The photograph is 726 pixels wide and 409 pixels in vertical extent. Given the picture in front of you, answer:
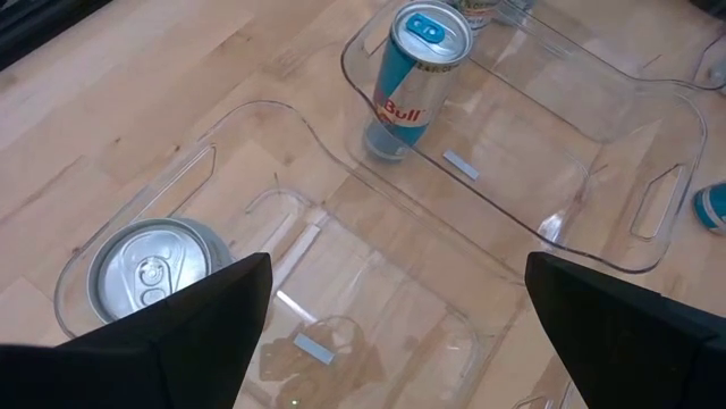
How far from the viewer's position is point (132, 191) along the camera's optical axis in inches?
12.06

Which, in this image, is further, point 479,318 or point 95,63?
point 95,63

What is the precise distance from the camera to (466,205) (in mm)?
345

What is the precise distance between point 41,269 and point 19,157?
3.98 inches

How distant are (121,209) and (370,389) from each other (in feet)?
0.812

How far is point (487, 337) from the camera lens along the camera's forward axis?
0.307 metres

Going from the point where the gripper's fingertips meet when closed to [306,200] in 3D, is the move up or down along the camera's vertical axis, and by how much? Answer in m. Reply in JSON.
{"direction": "up", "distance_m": 0.026}

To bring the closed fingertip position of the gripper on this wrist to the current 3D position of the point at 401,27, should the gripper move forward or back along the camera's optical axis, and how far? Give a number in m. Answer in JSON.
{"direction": "forward", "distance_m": 0.119}

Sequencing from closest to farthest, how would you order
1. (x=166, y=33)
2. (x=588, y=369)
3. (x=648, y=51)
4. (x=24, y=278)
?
(x=588, y=369), (x=24, y=278), (x=166, y=33), (x=648, y=51)

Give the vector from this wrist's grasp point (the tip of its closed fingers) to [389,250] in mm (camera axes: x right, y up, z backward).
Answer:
(10, -17, -211)

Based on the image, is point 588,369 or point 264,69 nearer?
point 588,369

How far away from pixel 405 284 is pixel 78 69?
356mm

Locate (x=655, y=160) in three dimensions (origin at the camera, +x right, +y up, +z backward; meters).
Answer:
(0.314, 0.052, -0.395)

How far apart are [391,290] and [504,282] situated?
0.336 ft

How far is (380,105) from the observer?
10.80 inches

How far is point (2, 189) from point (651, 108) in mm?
643

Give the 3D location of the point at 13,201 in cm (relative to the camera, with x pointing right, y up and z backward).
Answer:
(-28.2, 0.6, -29.0)

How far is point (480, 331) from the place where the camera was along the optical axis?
308mm

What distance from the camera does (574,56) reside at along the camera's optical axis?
430 millimetres

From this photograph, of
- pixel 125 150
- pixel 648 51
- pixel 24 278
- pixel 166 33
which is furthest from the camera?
pixel 648 51

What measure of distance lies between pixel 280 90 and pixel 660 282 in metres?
0.410

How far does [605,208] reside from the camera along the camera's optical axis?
0.366 metres

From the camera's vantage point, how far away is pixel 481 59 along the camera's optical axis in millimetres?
407

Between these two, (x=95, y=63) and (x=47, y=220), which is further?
(x=95, y=63)

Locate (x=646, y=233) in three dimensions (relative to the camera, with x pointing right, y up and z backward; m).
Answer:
(0.280, -0.025, -0.364)

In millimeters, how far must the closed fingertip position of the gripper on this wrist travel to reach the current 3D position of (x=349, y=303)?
201

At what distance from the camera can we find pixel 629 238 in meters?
0.359
